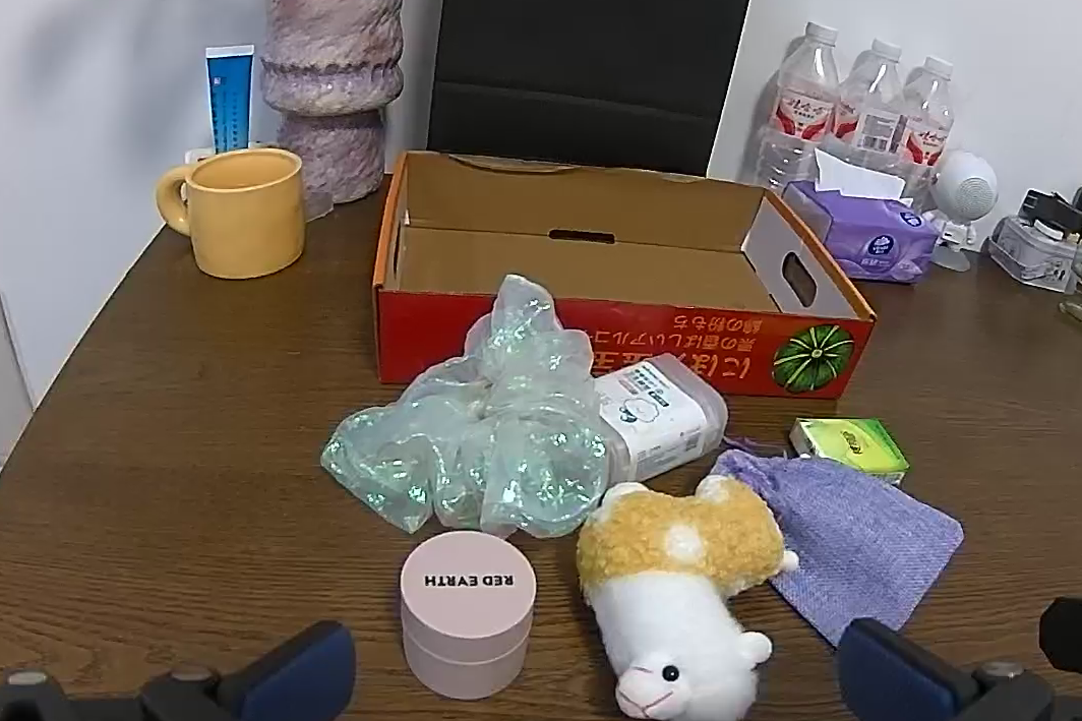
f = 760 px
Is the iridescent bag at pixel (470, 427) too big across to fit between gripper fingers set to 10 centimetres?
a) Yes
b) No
a
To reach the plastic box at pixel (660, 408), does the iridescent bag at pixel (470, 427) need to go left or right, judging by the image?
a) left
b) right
b
